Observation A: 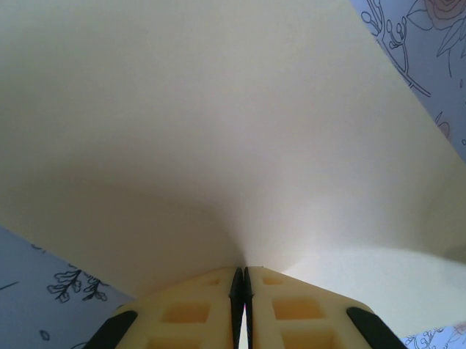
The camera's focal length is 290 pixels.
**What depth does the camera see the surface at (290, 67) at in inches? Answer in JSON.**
{"answer_in": 3.3}

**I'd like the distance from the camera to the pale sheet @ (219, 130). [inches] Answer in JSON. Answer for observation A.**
{"answer_in": 3.1}

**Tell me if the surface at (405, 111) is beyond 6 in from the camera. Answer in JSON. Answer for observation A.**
{"answer": false}

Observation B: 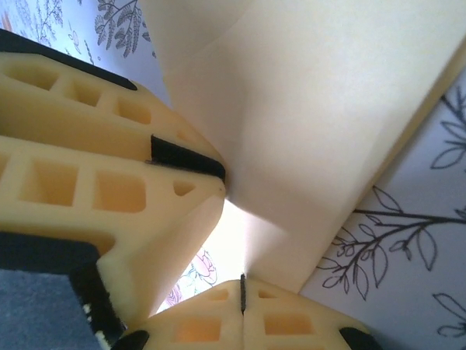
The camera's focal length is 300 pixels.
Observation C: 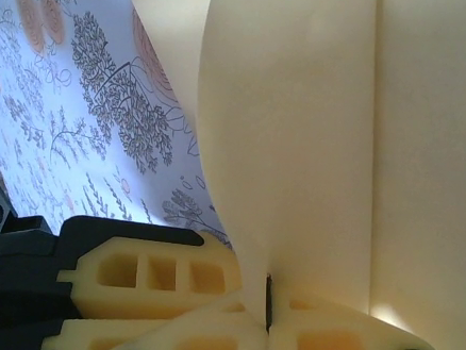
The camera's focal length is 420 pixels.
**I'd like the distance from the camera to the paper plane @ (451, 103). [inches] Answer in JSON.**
{"answer_in": 2.5}

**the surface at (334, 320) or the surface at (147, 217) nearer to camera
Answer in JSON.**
{"answer": "surface at (334, 320)"}

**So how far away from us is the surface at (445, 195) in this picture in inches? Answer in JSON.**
{"answer_in": 2.8}

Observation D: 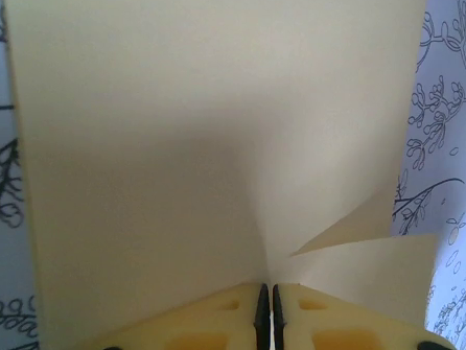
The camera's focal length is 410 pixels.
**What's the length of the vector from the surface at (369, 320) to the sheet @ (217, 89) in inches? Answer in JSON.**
{"answer_in": 1.9}

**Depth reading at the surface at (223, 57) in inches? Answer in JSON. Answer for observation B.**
{"answer_in": 2.8}

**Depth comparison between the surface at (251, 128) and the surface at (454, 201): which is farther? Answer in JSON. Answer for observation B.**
{"answer": "surface at (251, 128)"}

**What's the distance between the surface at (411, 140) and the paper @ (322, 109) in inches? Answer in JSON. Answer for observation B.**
{"answer_in": 0.6}

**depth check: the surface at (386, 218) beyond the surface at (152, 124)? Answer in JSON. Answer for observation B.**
{"answer": false}

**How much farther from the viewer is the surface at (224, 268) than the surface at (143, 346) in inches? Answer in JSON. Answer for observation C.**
{"answer_in": 2.1}

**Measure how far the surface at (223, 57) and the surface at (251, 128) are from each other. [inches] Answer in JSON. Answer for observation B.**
{"answer_in": 0.7}

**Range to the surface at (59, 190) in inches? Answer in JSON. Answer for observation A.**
{"answer_in": 2.5}

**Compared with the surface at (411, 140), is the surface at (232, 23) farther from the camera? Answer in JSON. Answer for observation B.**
{"answer": true}

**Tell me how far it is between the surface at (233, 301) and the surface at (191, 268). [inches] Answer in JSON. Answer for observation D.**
{"answer_in": 0.4}

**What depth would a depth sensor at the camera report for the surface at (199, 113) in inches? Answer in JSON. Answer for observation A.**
{"answer_in": 2.9}

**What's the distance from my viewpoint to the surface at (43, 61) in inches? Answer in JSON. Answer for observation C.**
{"answer_in": 9.5}

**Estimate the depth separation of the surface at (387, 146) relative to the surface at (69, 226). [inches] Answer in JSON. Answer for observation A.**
{"answer_in": 1.7}

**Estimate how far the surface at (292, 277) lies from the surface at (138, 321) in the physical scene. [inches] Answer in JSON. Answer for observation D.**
{"answer_in": 1.6}

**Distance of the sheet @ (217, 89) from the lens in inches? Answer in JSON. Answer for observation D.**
{"answer_in": 2.9}

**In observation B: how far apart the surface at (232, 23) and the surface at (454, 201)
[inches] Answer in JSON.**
{"answer_in": 2.1}

